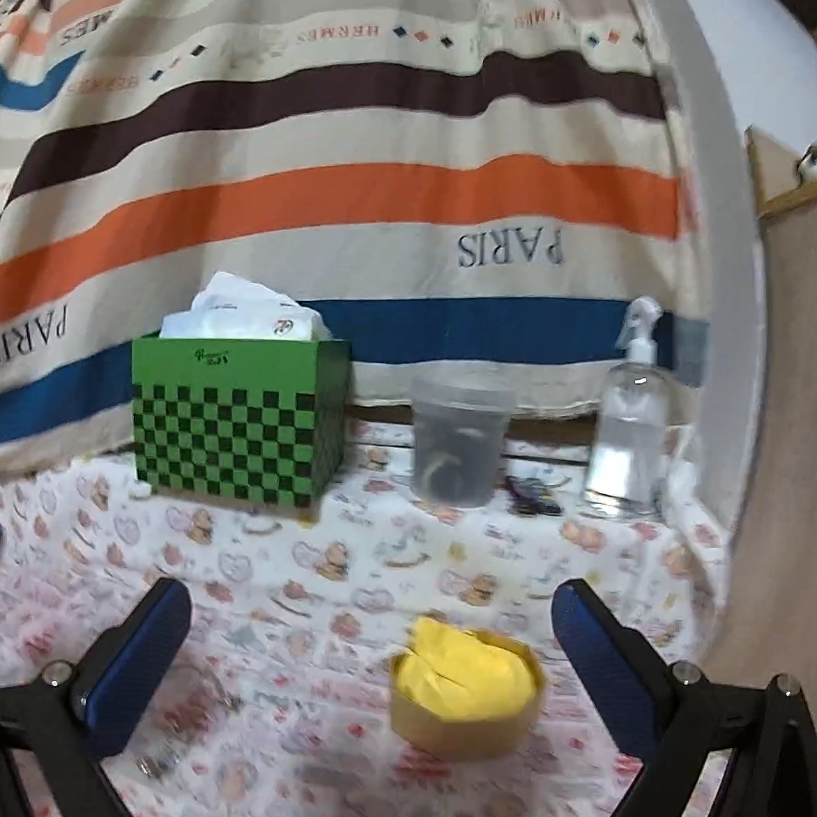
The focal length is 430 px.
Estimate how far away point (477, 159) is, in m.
0.345
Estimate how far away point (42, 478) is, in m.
0.402
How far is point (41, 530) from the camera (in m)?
0.412
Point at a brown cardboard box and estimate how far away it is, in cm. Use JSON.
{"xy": [451, 740], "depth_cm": 24.0}
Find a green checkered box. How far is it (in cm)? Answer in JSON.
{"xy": [238, 419], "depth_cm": 32.7}
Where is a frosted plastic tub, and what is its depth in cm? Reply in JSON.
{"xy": [463, 416], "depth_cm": 34.4}
